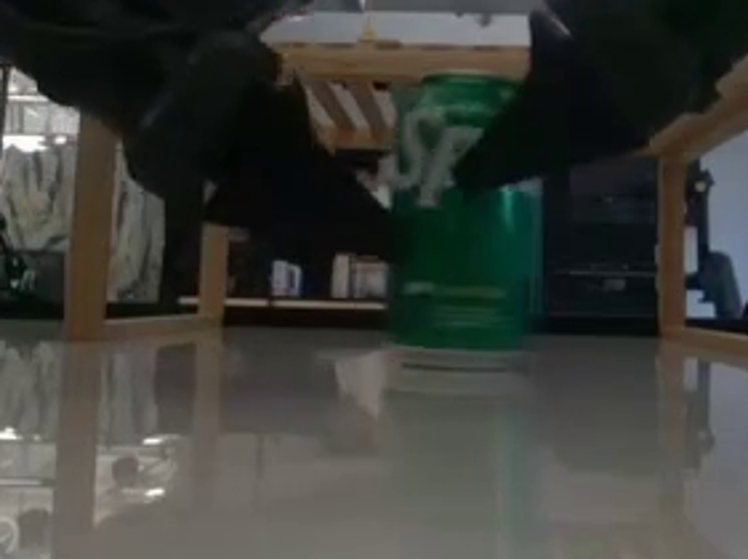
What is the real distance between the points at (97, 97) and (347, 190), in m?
0.102
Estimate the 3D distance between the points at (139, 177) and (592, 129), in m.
0.150
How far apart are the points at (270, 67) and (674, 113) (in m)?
0.123
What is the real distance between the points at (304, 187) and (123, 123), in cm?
7.8
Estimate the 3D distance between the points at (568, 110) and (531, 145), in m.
0.019
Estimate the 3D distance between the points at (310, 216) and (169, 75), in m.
0.073
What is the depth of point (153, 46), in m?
0.321
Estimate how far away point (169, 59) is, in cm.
32.2
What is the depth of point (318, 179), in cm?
31.1
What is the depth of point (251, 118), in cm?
28.5
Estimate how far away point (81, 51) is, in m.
0.317
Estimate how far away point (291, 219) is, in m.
0.307
